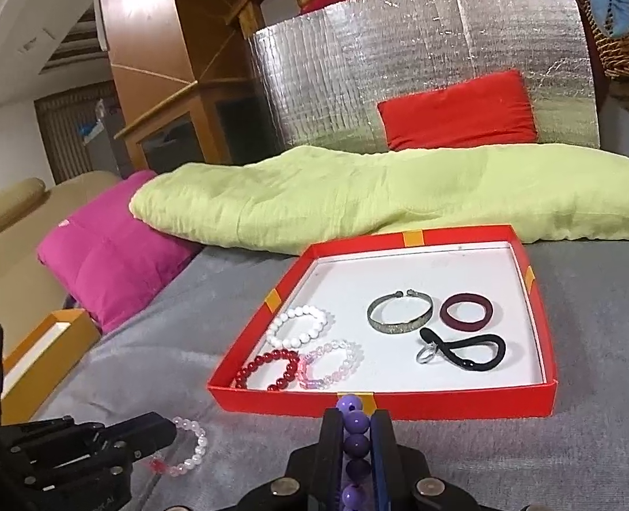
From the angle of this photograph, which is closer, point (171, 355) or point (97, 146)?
point (171, 355)

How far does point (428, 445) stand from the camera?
0.618 ft

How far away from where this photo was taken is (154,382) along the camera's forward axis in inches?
13.99

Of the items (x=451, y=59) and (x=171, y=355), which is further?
(x=451, y=59)

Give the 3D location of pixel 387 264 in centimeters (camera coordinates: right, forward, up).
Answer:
(8.9, 42.8, -1.0)

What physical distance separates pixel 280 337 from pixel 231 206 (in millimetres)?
273

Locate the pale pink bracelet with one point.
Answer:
(189, 447)

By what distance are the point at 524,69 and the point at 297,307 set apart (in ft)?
2.939

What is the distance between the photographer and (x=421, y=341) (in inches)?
10.90

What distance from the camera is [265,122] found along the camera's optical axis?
45.54 inches

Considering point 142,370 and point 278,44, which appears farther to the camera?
point 278,44

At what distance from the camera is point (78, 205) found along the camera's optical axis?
95.1 cm

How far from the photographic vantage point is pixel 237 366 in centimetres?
31.7

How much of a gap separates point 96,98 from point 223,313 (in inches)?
193.10

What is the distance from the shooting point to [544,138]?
2.620 ft

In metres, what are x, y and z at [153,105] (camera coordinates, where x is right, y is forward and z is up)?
(-0.550, 1.049, 0.532)

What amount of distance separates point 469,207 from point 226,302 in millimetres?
353

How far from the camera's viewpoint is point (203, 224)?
0.570 metres
